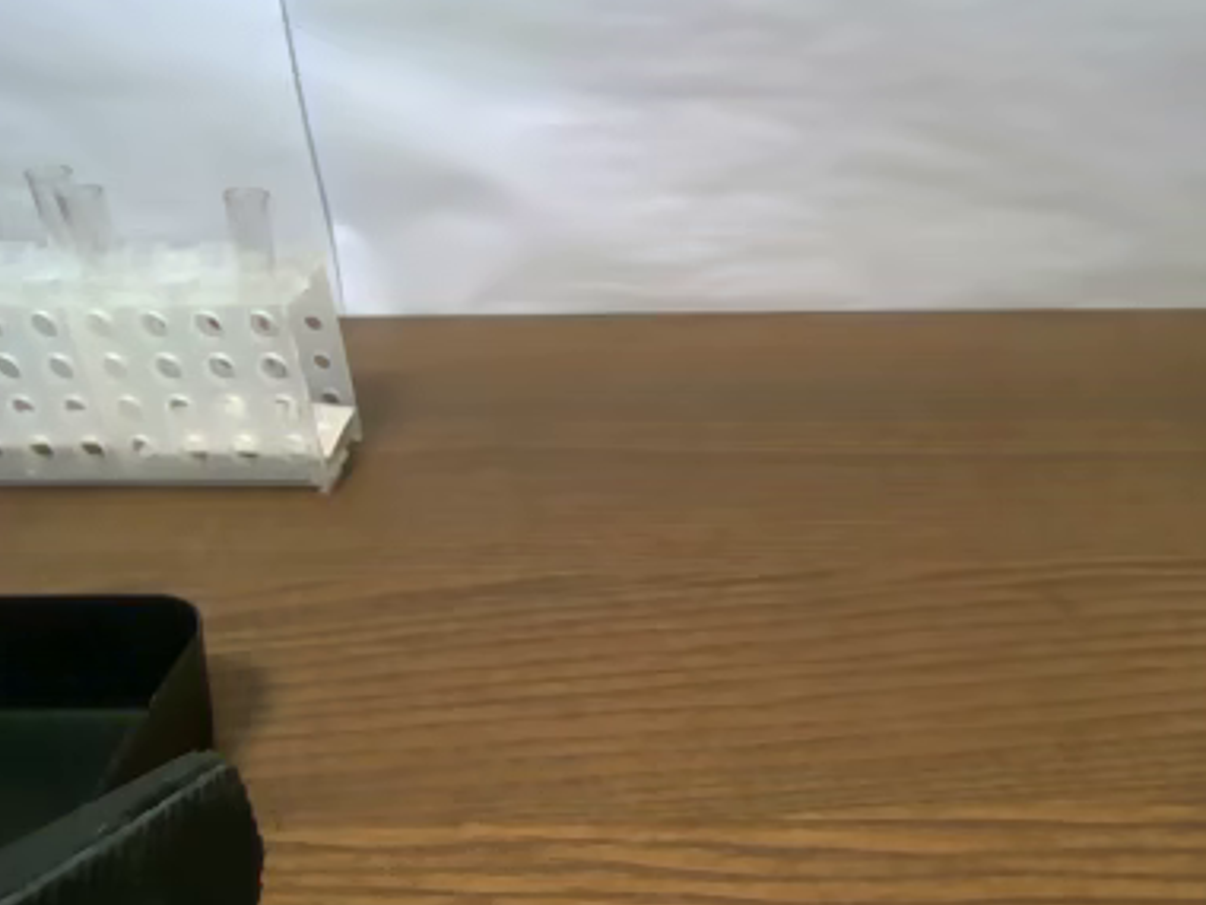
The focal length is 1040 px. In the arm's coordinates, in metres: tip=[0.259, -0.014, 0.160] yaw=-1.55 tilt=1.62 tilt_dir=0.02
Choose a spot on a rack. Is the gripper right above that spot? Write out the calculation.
Rack: at (103, 373)
Spot straight below the gripper: below the picture
Error right in the picture ≈ -0.288 m
Error up in the picture ≈ 0.302 m
Picture right, in the arm's axes = (cos(yaw), sin(yaw)) = (cos(-1.55), sin(-1.55)) = (0.021, -1.000)
Picture up, in the arm's axes = (-sin(yaw), cos(yaw)) = (1.000, 0.021)
Move = error right × picture right + error up × picture up = -0.288 × (0.021, -1.000) + 0.302 × (1.000, 0.021) = (0.296, 0.294) m
Target = tip + move = (0.259, -0.014) + (0.296, 0.294) = (0.555, 0.280) m
Length of the move = √(0.296² + 0.294²) = 0.417 m
Lined up (within 0.02 m)? 0.417 ≥ 0.02, so no
